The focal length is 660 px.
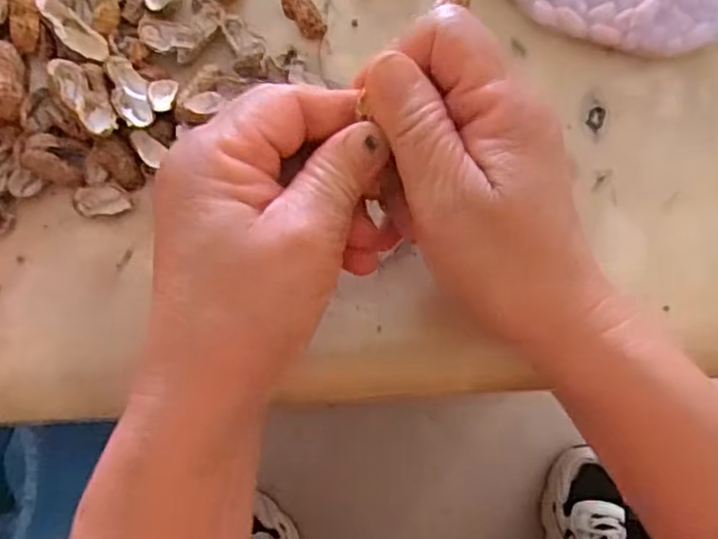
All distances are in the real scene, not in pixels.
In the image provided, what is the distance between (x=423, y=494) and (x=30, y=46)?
62.3cm

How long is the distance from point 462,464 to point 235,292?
62.1 cm

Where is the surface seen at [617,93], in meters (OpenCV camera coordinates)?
(0.117, -0.080, 0.289)

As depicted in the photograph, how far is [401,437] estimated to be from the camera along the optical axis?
771mm

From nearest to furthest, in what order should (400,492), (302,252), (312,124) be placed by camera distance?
(302,252)
(312,124)
(400,492)

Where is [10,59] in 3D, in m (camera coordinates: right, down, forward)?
(-0.150, -0.091, 0.286)

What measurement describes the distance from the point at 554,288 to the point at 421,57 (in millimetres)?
84

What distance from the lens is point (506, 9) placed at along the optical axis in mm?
296

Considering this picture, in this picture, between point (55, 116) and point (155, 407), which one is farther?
point (55, 116)

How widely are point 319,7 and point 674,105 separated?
168 mm

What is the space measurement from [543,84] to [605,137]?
3.6 cm

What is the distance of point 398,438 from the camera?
0.772m

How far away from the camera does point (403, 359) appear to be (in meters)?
0.276

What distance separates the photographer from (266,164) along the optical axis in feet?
0.674

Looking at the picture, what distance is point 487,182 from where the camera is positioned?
0.644 ft

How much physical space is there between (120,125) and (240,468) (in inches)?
5.98

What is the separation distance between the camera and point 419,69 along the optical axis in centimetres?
20.6

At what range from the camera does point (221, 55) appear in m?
0.300

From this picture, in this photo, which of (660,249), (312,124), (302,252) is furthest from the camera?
(660,249)

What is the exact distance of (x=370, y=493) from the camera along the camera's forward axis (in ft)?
2.495

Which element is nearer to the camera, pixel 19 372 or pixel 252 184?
pixel 252 184

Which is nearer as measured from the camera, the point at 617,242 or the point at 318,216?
the point at 318,216

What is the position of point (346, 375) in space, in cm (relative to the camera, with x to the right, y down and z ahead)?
(-0.5, 4.4, 27.7)
